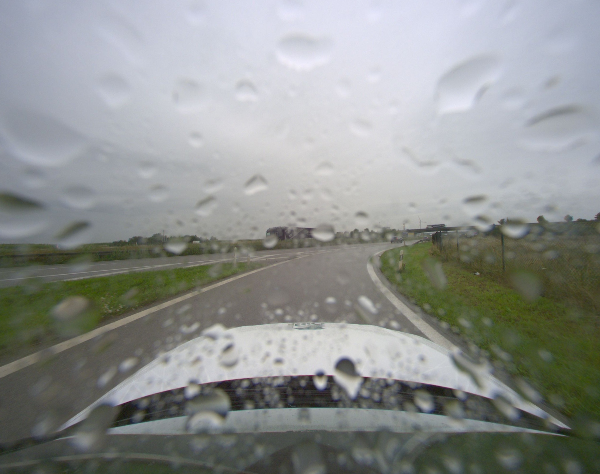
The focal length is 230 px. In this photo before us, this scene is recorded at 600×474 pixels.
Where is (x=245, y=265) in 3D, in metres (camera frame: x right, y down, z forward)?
(-2.78, 1.41, 11.74)

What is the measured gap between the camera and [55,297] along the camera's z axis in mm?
6593

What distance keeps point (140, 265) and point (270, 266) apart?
25.2 ft

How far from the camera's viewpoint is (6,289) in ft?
21.8

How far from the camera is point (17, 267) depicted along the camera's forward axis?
47.3 feet

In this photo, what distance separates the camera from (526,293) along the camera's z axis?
5.45 meters

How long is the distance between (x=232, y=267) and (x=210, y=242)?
55.2 ft

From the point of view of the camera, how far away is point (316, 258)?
55.0ft

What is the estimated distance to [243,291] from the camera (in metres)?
6.51

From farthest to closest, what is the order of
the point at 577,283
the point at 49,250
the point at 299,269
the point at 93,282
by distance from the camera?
the point at 49,250 → the point at 299,269 → the point at 93,282 → the point at 577,283

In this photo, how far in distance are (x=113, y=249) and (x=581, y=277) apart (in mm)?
24973

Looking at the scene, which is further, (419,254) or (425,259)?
(419,254)

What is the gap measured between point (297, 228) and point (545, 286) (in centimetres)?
4466

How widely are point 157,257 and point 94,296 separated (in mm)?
15238

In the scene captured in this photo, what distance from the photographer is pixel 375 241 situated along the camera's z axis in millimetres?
63773

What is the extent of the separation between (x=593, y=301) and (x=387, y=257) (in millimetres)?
11141

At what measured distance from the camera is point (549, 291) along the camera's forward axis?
5.30m

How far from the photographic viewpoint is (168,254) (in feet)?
70.2

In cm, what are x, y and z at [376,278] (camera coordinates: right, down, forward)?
(285, 150, 849)

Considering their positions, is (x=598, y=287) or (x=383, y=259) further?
(x=383, y=259)

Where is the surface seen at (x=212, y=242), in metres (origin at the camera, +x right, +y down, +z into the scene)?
(-10.07, 0.65, 26.65)

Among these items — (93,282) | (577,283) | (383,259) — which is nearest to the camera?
(577,283)

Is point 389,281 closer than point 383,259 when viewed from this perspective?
Yes
